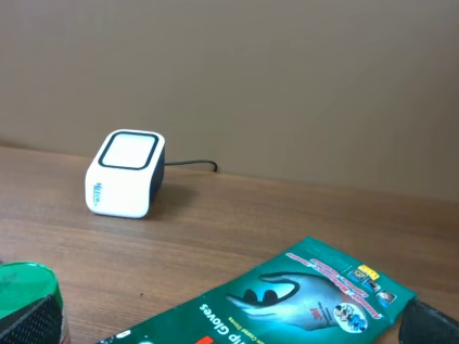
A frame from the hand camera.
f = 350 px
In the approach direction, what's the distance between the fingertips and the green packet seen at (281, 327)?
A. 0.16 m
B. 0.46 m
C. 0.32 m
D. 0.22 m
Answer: A
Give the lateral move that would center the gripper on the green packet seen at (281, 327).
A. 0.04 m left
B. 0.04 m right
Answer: B
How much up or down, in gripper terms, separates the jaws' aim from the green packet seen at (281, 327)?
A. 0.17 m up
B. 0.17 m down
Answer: B
